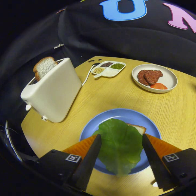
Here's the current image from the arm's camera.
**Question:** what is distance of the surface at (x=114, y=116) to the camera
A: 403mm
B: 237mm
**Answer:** B

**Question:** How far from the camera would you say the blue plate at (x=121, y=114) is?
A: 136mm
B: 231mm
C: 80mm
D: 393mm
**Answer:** B

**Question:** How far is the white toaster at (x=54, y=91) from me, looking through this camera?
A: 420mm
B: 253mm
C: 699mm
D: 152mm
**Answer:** B

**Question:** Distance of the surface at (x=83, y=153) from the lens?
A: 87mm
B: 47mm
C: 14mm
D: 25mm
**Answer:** A

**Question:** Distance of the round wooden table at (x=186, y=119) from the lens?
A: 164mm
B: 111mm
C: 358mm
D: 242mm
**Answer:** A

